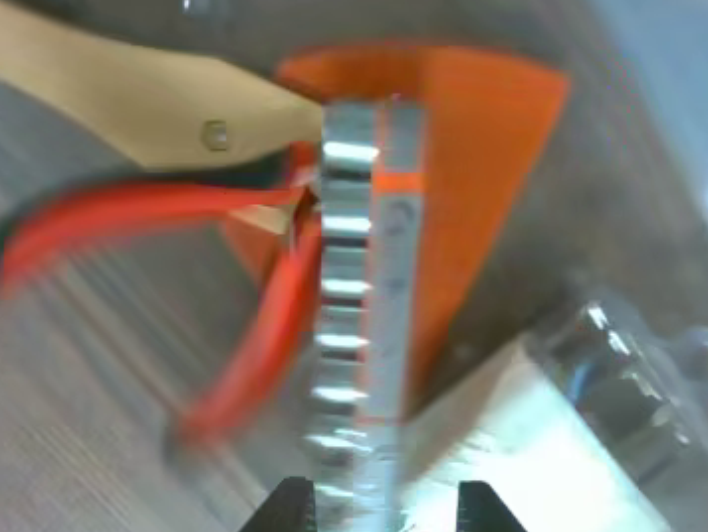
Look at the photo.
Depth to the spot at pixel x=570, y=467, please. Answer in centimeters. about 16.3 centimetres
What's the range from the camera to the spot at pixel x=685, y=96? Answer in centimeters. about 17.8 centimetres
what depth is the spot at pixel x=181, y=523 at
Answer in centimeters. about 20.7 centimetres
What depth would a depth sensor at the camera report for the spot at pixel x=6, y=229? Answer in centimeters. about 18.8 centimetres
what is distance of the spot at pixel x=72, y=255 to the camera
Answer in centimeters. about 18.9 centimetres
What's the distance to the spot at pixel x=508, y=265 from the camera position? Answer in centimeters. about 18.9 centimetres
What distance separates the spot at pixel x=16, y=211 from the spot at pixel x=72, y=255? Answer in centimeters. about 1.9 centimetres
